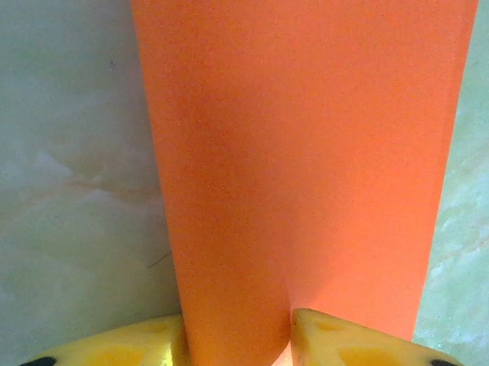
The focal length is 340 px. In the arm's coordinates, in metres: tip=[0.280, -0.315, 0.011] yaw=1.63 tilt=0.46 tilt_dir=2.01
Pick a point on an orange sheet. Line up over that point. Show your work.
Orange sheet: pixel (303, 106)
Going straight down, the gripper lands at: (239, 304)
Offset right in the image: about 0.013 m
Offset up in the image: about 0.053 m
Image right, in the arm's axes = (cos(yaw), sin(yaw)) = (cos(1.63), sin(1.63)) = (-0.059, 0.998)
Image up, in the arm's axes = (-sin(yaw), cos(yaw)) = (-0.998, -0.059)
Move = offset right * image right + offset up * image up = 0.013 * (-0.059, 0.998) + 0.053 * (-0.998, -0.059) = (-0.054, 0.010) m
New position = tip + move = (0.280, -0.315) + (-0.054, 0.010) = (0.226, -0.305) m
Distance to move = sqrt((-0.054)^2 + 0.010^2) = 0.055 m
Lined up before moving (within 0.02 m)? 0.055 >= 0.02, so no
